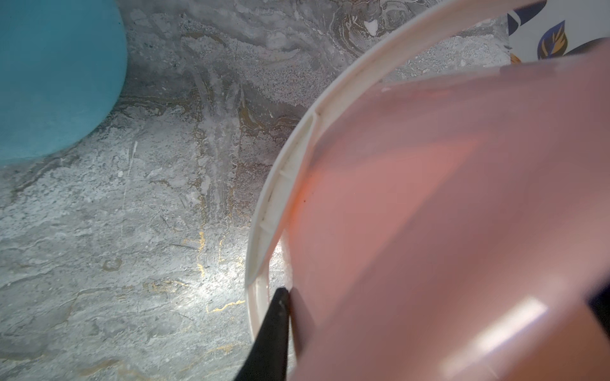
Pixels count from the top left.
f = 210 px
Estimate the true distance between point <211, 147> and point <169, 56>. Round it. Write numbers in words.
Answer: Eight centimetres.
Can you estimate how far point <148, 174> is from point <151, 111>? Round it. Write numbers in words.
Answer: Five centimetres.
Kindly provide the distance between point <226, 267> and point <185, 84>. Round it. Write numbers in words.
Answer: Seventeen centimetres.
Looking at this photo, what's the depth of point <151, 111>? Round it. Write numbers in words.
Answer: Nineteen centimetres.
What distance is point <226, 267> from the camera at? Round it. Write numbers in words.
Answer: Twenty-three centimetres.
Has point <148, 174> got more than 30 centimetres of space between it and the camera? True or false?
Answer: False.
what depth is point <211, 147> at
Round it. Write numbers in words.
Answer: Twenty-one centimetres.
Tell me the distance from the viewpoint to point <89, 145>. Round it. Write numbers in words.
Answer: Eighteen centimetres.
